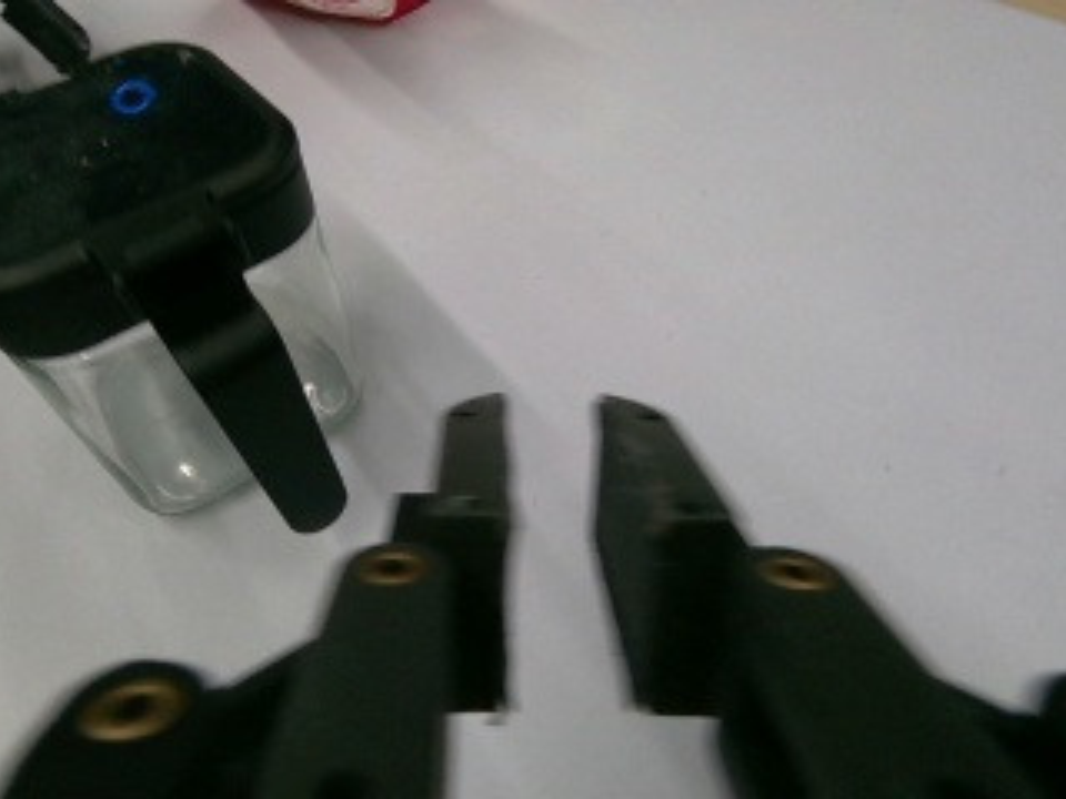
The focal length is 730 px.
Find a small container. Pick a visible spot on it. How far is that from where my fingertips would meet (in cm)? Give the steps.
Where the fingertips would meet: pixel (536, 441), depth ~ 11.2 cm
Small container: pixel (108, 198), depth ~ 13.9 cm
Ahead = object depth - fingertip depth = 13.9 - 11.2 = 2.7 cm
Right of the fingertips ~ -8.0 cm
Down from the fingertips ~ -4.5 cm
Distance = sqrt(ahead**2 + right**2 + down**2) = sqrt(2.7**2 + (-8.0)**2 + (-4.5)**2) = 9.6 cm
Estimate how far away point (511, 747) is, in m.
0.154
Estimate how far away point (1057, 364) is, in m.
0.201
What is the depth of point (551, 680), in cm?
16.2
